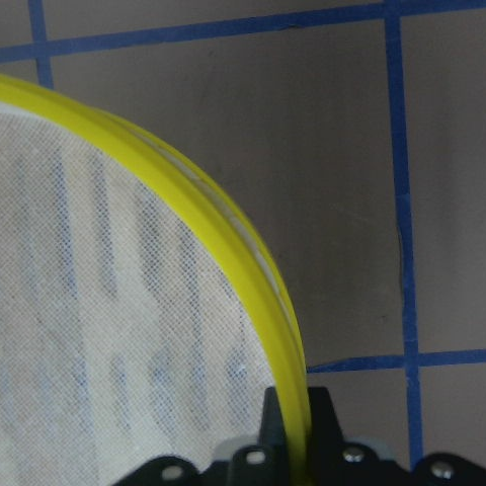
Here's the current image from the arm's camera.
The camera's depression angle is 80 degrees.
